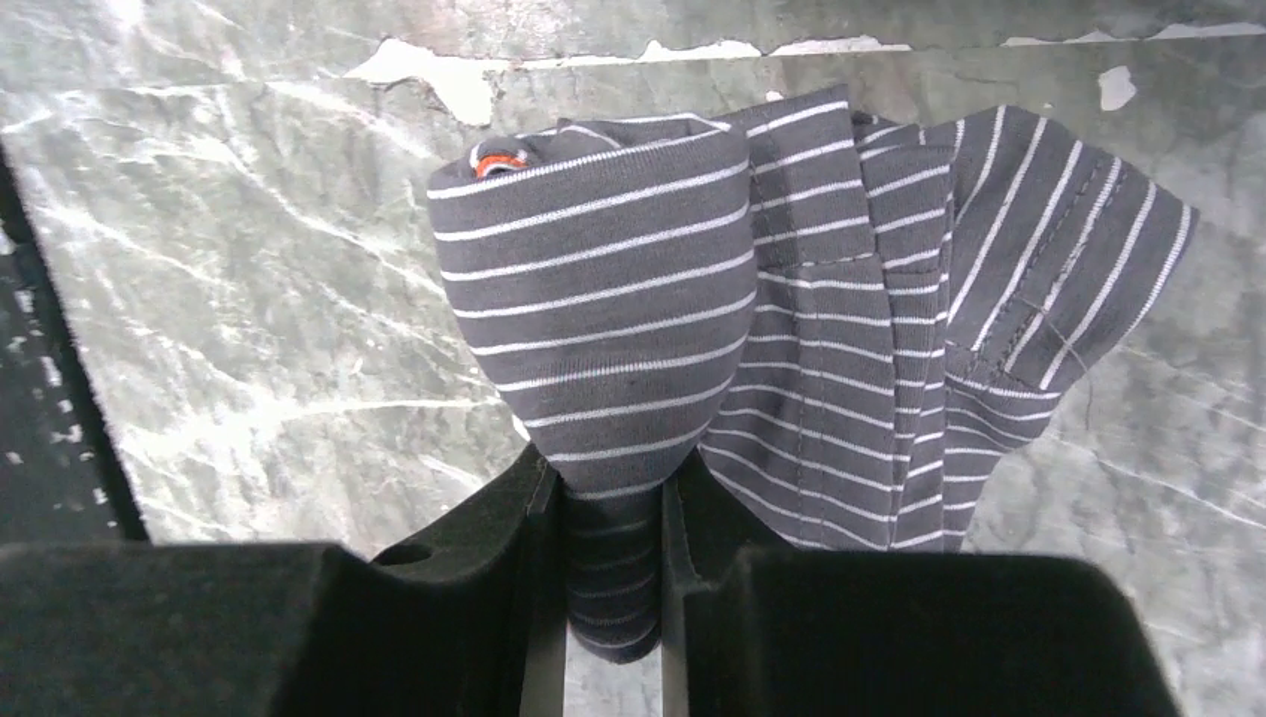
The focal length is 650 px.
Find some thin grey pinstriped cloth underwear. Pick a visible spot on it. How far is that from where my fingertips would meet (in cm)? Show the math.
Where the fingertips would meet: pixel (619, 437), depth ≈ 14.9 cm
Thin grey pinstriped cloth underwear: pixel (797, 284), depth ≈ 12.1 cm
Forward = object depth - fingertip depth = 12.1 - 14.9 = -2.8 cm
Right of the fingertips ≈ 3.4 cm
Down from the fingertips ≈ -3.2 cm
Total distance = √(forward² + right² + down²) = √((-2.8)² + 3.4² + (-3.2)²) = 5.4 cm
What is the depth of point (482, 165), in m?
0.095
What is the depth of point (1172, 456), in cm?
13.8
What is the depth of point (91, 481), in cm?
20.2
